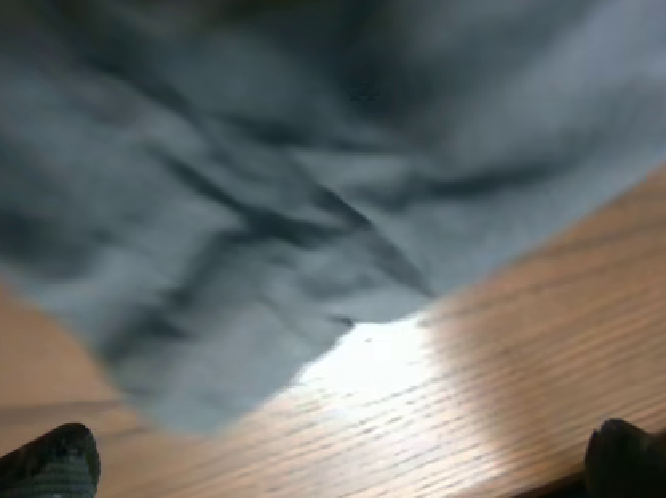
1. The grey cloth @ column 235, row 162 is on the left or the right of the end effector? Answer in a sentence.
To center on the grey cloth @ column 235, row 162, the arm must translate left.
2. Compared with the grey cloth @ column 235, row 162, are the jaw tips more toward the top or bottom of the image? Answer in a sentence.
The jaw tips are closer to the bottom edge than the grey cloth @ column 235, row 162.
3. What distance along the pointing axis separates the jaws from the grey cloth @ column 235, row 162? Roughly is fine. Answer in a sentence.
The along-axis distance from the fingertips to the grey cloth @ column 235, row 162 works out to 8 cm.
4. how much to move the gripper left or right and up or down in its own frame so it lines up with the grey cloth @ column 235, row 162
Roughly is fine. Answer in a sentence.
Aligning the claw with the grey cloth @ column 235, row 162 in the gripper frame takes 3 cm left and 3 cm up.
